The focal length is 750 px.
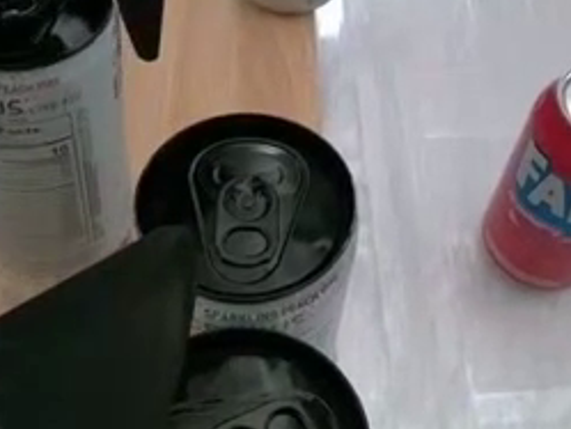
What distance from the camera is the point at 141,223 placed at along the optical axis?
0.183 metres

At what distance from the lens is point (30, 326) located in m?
0.076

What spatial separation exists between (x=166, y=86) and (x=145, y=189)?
22.9cm

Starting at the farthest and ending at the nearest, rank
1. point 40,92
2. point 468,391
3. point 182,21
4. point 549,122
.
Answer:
point 182,21, point 468,391, point 549,122, point 40,92

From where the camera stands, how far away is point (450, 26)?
0.505 m

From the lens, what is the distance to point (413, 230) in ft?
1.365

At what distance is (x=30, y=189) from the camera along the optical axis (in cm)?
24.2

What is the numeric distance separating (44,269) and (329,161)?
0.446 ft

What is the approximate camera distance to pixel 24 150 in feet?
0.748

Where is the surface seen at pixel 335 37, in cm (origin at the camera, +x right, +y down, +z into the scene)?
(3.4, -12.0, 49.5)

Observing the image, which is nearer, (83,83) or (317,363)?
(317,363)

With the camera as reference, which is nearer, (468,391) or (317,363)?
(317,363)

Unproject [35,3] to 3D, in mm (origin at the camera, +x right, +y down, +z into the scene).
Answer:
(-71, -61, 217)

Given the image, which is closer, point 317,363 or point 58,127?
point 317,363

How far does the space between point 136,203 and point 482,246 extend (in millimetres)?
270

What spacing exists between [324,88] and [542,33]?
6.63 inches

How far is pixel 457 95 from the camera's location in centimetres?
47.0

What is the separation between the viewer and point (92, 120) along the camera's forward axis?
0.233m

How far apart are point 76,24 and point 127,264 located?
142mm

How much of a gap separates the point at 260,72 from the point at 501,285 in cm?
17.7

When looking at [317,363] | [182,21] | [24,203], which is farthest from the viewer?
[182,21]

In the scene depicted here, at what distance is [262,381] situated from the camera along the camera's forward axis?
16.2 centimetres

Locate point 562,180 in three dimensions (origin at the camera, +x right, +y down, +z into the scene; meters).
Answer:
(0.122, -0.015, 0.316)
